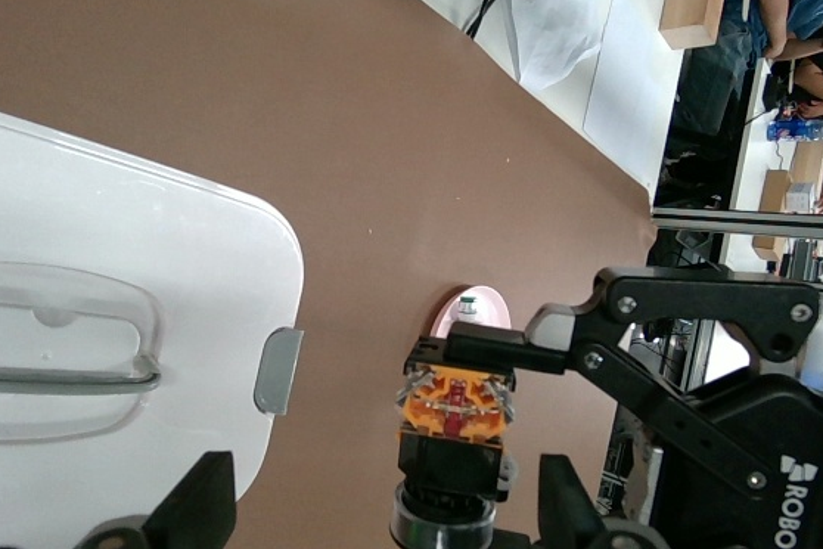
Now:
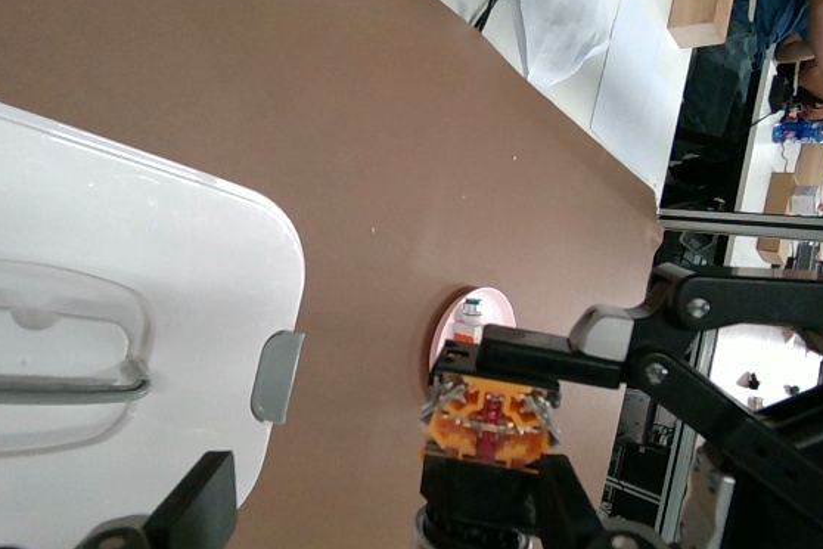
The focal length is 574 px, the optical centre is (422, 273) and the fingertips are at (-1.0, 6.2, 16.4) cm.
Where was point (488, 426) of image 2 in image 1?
[453, 408]
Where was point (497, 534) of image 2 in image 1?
[464, 500]
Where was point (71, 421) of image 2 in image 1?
[89, 411]
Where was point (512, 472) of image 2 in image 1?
[475, 447]
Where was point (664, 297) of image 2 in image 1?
[601, 295]
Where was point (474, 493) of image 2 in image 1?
[443, 466]
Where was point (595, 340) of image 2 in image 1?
[542, 333]
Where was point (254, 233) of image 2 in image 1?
[256, 236]
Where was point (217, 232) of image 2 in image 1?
[221, 235]
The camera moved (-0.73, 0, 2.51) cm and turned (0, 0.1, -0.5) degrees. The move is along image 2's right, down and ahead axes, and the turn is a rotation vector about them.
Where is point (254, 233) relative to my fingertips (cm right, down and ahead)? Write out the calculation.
In image 1: (256, 236)
Lens distortion: small
Without the rotation = (256, 236) rotated by (0, -0.1, 0.5) degrees = (255, 235)
Parallax in y = 235 - 233 = 2 px, too small to triangulate
Estimated depth ~ 36.5 cm
Right of the camera = (x - centre x) * depth / focal length = (254 - 422) * 36.5 / 574 = -10.7 cm
Down from the camera = (y - centre y) * depth / focal length = (233 - 273) * 36.5 / 574 = -2.5 cm
Offset = (right, down, depth) - fingertips = (-10.7, -2.5, 36.5) - (-1.0, 6.2, 16.4) = (-9.7, -8.7, 20.1) cm
Would closing now pinch that exact spot? no
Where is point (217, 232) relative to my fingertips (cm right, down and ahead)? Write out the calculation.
In image 1: (221, 235)
Lens distortion: small
Without the rotation = (221, 235) rotated by (0, -0.1, 0.5) degrees = (220, 233)
Parallax in x = 220 - 217 = 3 px, too small to triangulate
Estimated depth ~ 34.6 cm
Right of the camera = (x - centre x) * depth / focal length = (217 - 422) * 34.6 / 574 = -12.4 cm
Down from the camera = (y - centre y) * depth / focal length = (232 - 273) * 34.6 / 574 = -2.5 cm
Offset = (right, down, depth) - fingertips = (-12.4, -2.5, 34.6) - (-1.0, 6.2, 16.4) = (-11.4, -8.7, 18.2) cm
Would closing now pinch that exact spot? no
